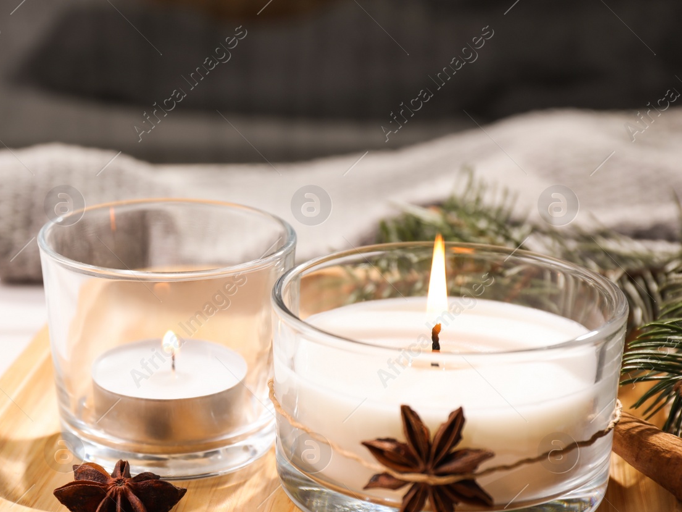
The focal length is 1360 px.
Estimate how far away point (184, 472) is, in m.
0.383
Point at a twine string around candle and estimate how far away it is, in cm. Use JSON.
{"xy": [442, 477], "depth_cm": 32.3}
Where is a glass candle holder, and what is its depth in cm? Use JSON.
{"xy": [478, 367], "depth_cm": 32.1}
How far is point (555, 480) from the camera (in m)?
0.334
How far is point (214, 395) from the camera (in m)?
0.379
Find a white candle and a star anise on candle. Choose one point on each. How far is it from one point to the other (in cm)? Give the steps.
White candle: at (444, 383), depth ≈ 33.2 cm
Star anise on candle: at (429, 465), depth ≈ 32.3 cm
Gap in the image plane ≈ 2.0 cm
Depth gap = 33.2 - 32.3 = 0.9 cm
Distance = √(gap in the image plane² + depth gap²) = √(2.0² + 0.9²) = 2.2 cm
